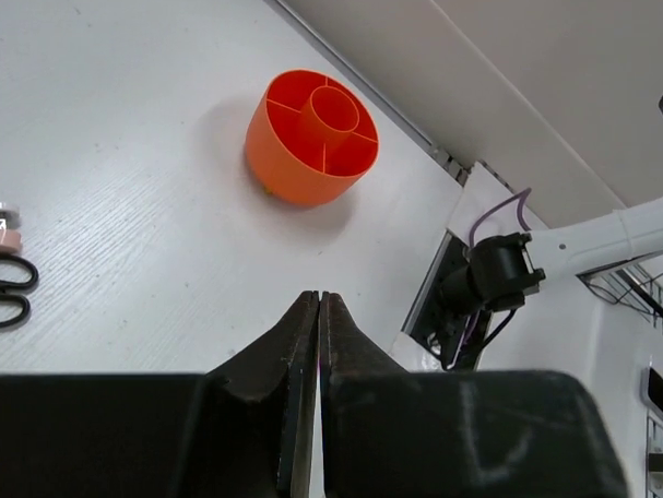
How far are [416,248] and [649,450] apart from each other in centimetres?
52.1

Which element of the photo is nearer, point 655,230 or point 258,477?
point 258,477

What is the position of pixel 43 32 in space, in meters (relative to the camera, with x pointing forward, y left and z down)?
(0.470, 0.316, -0.237)

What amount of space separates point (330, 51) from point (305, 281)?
43.3 centimetres

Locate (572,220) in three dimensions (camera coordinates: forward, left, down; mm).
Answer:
(781, -447, -54)

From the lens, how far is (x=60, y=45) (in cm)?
47.3

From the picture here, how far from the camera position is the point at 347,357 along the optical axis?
0.087 m

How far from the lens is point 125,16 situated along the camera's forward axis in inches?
20.87

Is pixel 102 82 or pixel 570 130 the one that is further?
pixel 570 130

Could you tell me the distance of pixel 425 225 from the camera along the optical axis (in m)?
0.650

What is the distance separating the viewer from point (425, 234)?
0.642m

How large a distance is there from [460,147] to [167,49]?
0.509 m

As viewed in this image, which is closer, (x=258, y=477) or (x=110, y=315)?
(x=258, y=477)

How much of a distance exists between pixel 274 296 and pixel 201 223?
4.51 inches

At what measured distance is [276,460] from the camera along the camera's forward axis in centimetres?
6.5

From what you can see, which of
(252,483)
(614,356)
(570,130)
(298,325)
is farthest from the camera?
(614,356)

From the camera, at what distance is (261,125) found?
46.4cm

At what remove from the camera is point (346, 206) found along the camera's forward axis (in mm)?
586

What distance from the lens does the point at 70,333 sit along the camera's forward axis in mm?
373

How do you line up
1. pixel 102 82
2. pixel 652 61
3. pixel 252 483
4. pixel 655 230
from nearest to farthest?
pixel 252 483, pixel 655 230, pixel 102 82, pixel 652 61

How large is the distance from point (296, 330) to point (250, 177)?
1.465 feet

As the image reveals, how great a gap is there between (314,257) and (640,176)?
0.554 meters

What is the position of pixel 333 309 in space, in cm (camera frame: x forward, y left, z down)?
(12.2, -0.1, 1.7)
